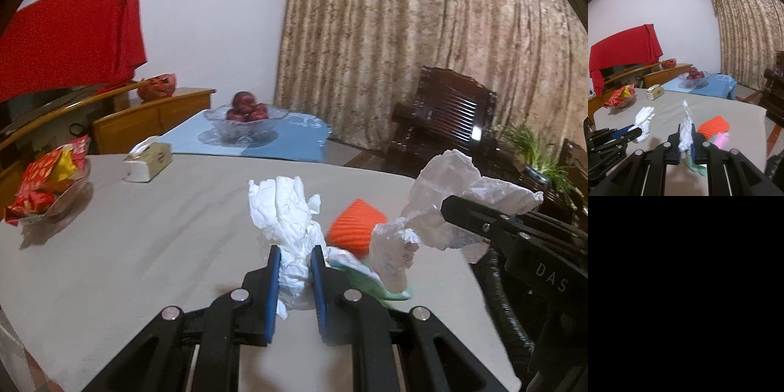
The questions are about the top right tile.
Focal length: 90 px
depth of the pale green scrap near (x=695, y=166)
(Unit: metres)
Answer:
roughly 0.194 m
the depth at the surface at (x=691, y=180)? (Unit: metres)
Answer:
roughly 0.168 m
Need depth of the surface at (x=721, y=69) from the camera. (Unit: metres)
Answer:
roughly 2.432 m
